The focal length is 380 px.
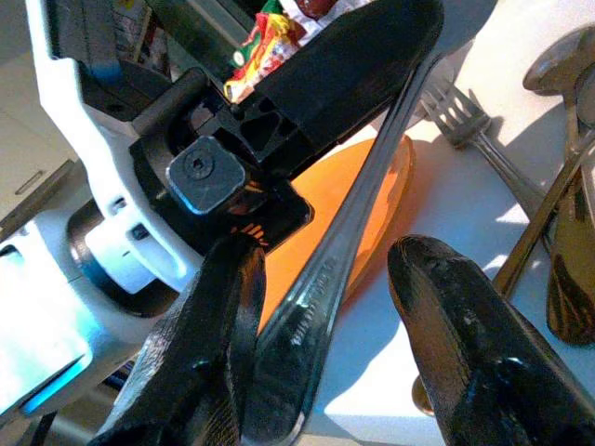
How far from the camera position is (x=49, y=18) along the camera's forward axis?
0.106 meters

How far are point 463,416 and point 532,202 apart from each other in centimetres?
11.5

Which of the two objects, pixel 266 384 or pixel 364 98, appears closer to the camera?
pixel 266 384

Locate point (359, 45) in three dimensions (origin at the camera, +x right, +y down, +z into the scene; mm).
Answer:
(19, -51, 110)

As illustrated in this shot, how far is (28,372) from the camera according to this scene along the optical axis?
10.3cm

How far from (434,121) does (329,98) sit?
0.166 meters

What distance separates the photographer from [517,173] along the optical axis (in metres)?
0.168

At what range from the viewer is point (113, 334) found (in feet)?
0.348

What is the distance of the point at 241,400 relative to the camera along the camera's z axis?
79mm

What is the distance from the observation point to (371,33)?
4.34 inches

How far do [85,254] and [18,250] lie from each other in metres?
0.022

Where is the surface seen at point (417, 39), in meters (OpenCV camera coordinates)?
(0.036, -0.053, 0.111)

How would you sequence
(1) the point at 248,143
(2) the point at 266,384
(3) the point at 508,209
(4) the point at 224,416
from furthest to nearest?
1. (3) the point at 508,209
2. (1) the point at 248,143
3. (2) the point at 266,384
4. (4) the point at 224,416

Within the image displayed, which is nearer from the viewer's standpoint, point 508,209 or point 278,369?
point 278,369

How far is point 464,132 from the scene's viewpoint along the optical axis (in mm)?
218

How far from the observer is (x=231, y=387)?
0.214 feet

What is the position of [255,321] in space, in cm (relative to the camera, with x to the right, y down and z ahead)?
(-1.0, 2.5, 9.2)

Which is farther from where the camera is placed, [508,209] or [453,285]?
[508,209]

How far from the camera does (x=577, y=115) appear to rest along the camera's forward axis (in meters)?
0.156

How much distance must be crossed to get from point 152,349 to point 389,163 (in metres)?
0.081

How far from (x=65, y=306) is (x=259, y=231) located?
0.186 ft

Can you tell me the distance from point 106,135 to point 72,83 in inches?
0.73

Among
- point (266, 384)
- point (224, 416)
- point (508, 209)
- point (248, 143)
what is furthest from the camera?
point (508, 209)
